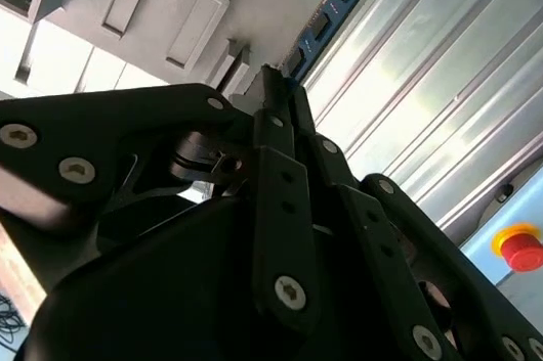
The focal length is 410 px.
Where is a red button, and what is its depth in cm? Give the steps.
Pixel: (524, 253)
Edges: (512, 236), (536, 269)
Apparent size = sqrt((536 - 512)^2 + (269 - 236)^2) = 41 px
Real size: about 3.1 cm
Depth = focal length * real size / apparent size = 410 * 3.1 / 41 = 31.0 cm
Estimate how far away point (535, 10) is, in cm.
25.9
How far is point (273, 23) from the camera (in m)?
0.26
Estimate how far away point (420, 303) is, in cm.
7.7
